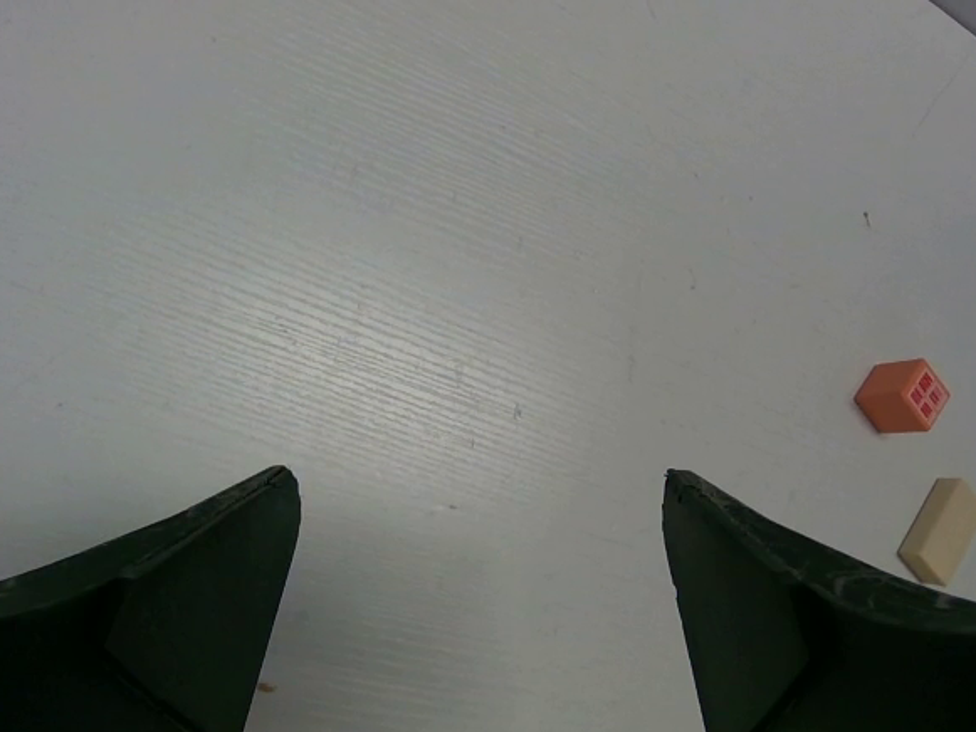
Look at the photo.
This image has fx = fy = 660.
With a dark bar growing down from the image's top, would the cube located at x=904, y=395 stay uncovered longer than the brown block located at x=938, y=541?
no

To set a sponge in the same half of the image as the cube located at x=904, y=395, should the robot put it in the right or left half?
right

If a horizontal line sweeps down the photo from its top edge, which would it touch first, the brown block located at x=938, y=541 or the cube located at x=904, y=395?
the cube

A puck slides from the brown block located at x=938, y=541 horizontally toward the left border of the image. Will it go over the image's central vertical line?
yes

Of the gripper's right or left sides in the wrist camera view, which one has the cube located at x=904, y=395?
right

